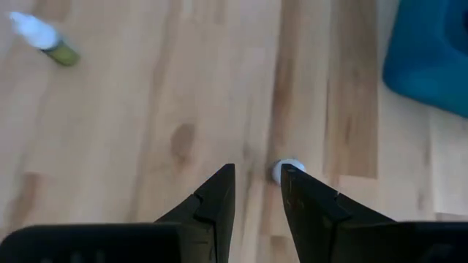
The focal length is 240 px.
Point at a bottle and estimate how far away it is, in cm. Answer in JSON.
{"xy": [39, 33], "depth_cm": 16.0}
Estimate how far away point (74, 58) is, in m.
0.19
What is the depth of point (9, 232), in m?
0.17
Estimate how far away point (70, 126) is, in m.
0.18
